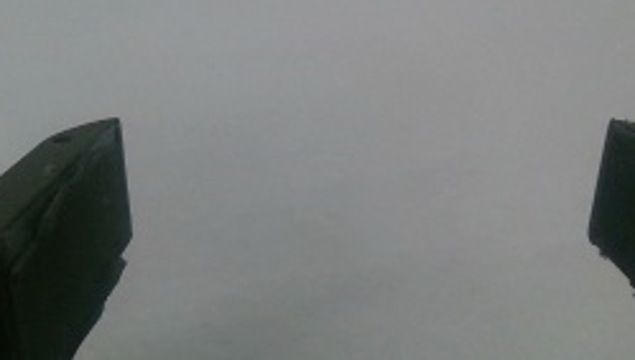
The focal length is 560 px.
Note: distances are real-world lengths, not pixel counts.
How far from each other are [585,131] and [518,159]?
30 mm

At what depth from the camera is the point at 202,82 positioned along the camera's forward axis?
18.2cm

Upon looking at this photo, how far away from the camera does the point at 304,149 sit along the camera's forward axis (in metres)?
0.171

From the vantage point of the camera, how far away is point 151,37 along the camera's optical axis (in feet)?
0.629

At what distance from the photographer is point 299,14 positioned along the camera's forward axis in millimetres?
207

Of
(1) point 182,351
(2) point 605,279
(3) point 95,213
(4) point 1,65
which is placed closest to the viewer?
(3) point 95,213

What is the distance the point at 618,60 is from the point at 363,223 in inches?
5.13

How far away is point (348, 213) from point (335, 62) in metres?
0.061

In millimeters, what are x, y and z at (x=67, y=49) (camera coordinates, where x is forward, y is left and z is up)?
(184, 85, 44)

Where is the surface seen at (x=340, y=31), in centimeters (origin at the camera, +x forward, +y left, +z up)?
(20.4, -0.8, 5.5)

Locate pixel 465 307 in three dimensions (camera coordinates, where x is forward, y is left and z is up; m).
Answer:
(0.147, -0.038, -0.033)

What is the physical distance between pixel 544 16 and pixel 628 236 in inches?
6.29

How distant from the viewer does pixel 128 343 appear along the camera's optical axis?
13.3 centimetres

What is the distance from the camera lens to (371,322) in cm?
14.2

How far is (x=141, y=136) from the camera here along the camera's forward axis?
167 millimetres

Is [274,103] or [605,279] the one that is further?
[274,103]

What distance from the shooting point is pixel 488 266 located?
0.155 meters

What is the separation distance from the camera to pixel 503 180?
173mm

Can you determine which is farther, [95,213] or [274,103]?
[274,103]

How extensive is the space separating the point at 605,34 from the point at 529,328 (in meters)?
0.136

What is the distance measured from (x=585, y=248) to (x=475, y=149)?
0.140 feet

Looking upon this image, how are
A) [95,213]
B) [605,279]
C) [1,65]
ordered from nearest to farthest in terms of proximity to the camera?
[95,213] → [605,279] → [1,65]

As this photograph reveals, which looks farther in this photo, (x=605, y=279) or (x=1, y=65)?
(x=1, y=65)
